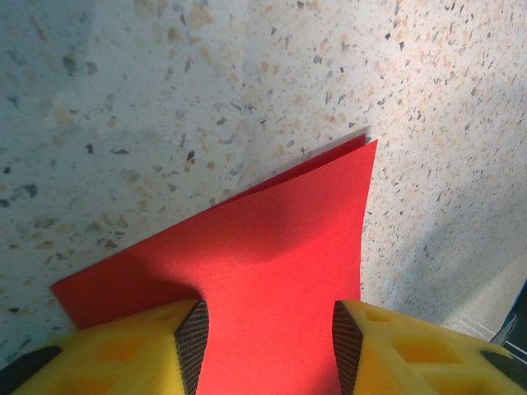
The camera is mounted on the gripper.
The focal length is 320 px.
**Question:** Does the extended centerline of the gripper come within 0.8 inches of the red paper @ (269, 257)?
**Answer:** Yes.

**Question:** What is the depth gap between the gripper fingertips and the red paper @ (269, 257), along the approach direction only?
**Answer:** 0.6 inches.

